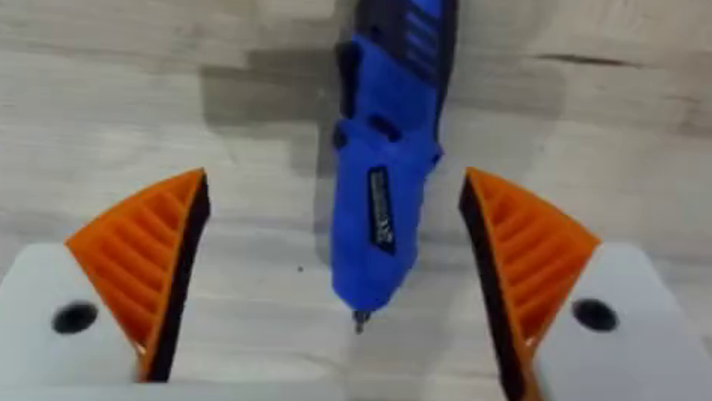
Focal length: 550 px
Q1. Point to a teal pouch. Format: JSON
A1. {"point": null}

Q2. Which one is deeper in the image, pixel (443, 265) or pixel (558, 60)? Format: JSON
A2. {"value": "pixel (443, 265)"}

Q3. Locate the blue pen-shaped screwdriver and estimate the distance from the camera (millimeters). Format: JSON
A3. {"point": [389, 110], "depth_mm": 258}

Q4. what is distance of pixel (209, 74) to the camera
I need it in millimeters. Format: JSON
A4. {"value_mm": 278}

